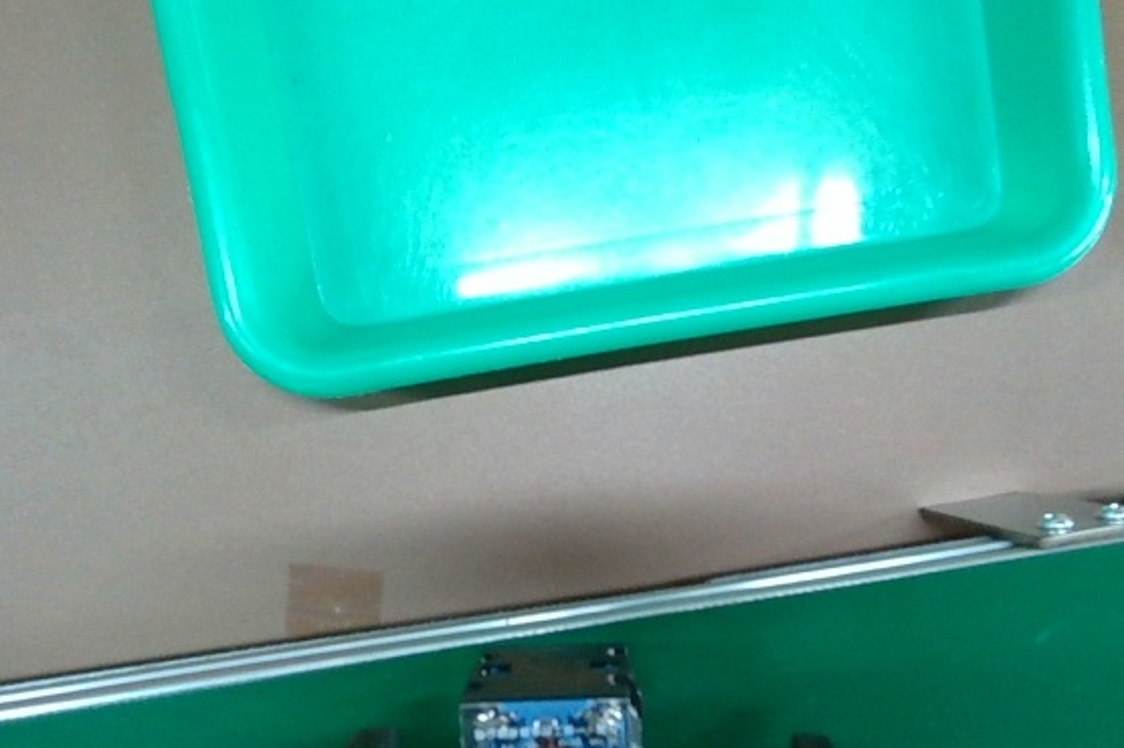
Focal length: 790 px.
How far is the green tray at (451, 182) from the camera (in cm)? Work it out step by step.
True size ≈ 25.4 cm
Edge pixels: (195, 193), (1112, 193)
Size in the image = 1112 - 195 = 917 px
Distance from the camera = focal length * true size / size in the image = 790 * 25.4 / 917 = 21.9 cm
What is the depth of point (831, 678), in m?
0.180
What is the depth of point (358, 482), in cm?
24.3
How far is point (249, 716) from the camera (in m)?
0.177
